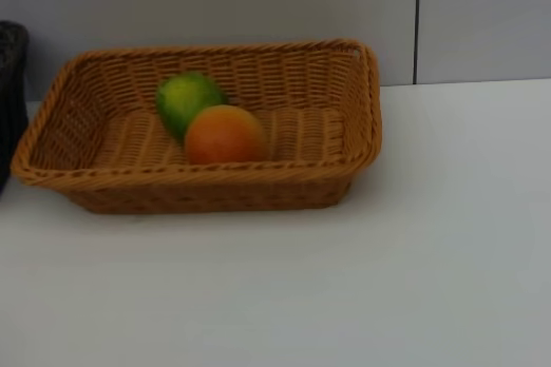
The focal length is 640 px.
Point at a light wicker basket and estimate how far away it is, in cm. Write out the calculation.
Position in the image: (200, 179)
Endpoints: (23, 138), (381, 121)
Span in the image = sqrt((381 - 23)**2 + (138 - 121)**2) = 358 px
Actual span ~ 29.4 cm
Depth = focal length * actual span / span in the image = 640 * 29.4 / 358 = 52.6 cm
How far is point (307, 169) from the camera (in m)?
0.491
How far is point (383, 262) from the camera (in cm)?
50.6
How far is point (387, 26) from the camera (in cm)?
63.0
